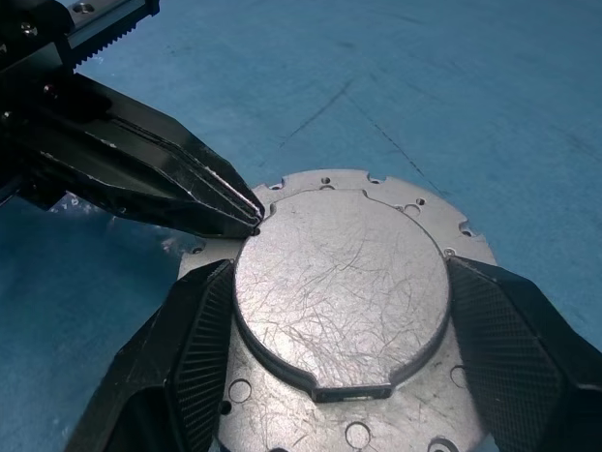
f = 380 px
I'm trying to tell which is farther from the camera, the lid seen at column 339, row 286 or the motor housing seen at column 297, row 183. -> The motor housing
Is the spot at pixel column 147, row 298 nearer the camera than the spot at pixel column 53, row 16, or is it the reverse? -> The spot at pixel column 53, row 16
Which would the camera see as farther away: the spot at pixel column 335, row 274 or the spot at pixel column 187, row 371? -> The spot at pixel column 335, row 274
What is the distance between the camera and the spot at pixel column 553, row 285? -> 141 mm
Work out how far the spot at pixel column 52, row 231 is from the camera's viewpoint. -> 149 mm
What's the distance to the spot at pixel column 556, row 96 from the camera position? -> 209 mm
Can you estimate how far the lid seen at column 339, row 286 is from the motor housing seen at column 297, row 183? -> 43 mm
